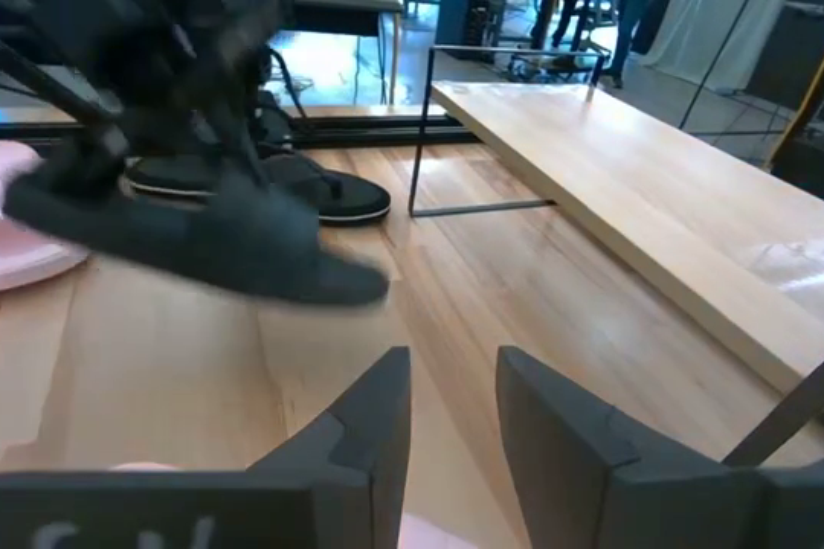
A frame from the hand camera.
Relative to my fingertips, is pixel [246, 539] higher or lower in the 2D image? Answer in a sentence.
Pixel [246, 539] is lower in the 2D image.

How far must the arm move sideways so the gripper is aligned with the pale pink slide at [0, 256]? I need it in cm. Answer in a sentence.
The left/right displacement of the pale pink slide at [0, 256] relative to the tool tip is 34.1 cm left.

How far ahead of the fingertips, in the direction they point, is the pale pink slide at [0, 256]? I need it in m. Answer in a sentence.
The approach depth from the fingertips to the pale pink slide at [0, 256] is about 0.276 m.

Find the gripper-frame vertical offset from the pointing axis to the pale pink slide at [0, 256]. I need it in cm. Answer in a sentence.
The TCP, moving up or down in the gripper frame to center on the pale pink slide at [0, 256], needs to go 6.6 cm down.

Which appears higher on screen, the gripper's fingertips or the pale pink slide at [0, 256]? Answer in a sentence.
In the picture, the pale pink slide at [0, 256] appears higher than the gripper's fingertips.

